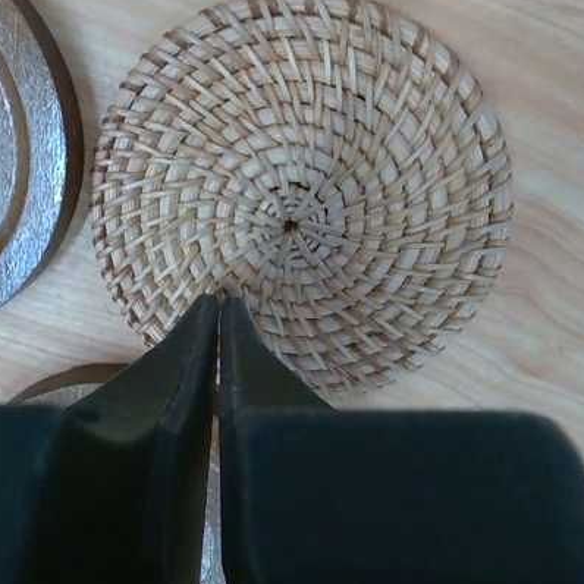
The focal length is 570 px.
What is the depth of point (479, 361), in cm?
15.6
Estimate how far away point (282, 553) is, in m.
0.029
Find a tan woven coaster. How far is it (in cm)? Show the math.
Pixel: (301, 159)
Edge pixels: (103, 124), (503, 245)
Apparent size = √((503 − 103)² + (245 − 124)²) = 418 px
Actual size ≈ 10.4 cm
Distance = focal length × actual size / apparent size = 570 × 10.4 / 418 = 14.2 cm
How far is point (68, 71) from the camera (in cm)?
14.4
